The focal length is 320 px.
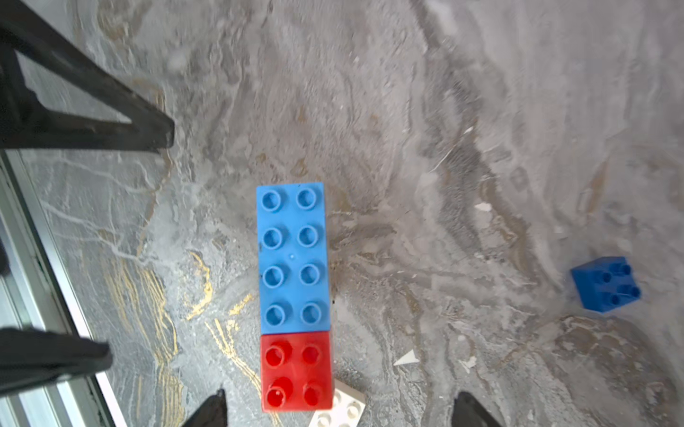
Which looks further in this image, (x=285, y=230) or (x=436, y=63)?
(x=436, y=63)

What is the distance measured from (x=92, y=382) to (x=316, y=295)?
0.238 m

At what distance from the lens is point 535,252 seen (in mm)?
259

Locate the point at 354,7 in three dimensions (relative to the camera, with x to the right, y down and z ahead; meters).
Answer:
(0.011, -0.167, 0.288)

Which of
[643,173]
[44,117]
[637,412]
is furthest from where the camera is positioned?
[643,173]

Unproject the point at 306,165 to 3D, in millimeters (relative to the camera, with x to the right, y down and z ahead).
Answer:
(-30, -36, 269)

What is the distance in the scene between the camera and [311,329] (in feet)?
0.450

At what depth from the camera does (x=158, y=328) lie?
251 mm

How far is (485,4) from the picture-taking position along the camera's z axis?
0.289m

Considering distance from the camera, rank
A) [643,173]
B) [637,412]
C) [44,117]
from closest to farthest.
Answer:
1. [44,117]
2. [637,412]
3. [643,173]

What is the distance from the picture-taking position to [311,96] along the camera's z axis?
0.910 feet

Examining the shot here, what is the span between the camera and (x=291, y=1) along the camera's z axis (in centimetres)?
28.9

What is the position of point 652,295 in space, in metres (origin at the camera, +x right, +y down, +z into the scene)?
(0.253, 0.063, 0.255)

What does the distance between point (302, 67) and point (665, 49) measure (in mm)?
315

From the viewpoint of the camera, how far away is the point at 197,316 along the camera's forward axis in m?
0.252

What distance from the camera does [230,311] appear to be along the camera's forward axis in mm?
253

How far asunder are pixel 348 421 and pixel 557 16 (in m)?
0.359

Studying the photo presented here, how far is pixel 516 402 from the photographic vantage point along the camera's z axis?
9.58 inches

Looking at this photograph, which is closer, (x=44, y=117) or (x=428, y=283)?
(x=44, y=117)

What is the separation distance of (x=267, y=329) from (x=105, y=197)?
0.712 feet

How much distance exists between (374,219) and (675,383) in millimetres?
269

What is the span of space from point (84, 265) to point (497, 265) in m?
0.338

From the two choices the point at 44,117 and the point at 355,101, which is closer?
the point at 44,117
